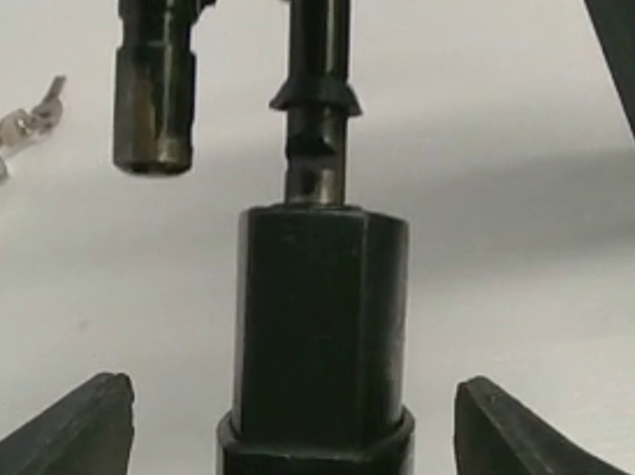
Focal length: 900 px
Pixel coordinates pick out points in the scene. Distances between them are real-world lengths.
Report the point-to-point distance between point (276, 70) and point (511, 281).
Looks like 17.8 centimetres.

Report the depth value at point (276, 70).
Point (276, 70) sits about 46.9 centimetres away.

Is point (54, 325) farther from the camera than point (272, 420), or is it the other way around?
Point (54, 325) lies farther out.

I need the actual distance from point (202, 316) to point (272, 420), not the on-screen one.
~26.7 centimetres

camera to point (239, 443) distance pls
Point (239, 443) sits about 11.4 centimetres away.

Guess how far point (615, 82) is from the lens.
44.4 centimetres or so.

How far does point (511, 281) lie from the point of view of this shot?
The depth is 36.3 centimetres.

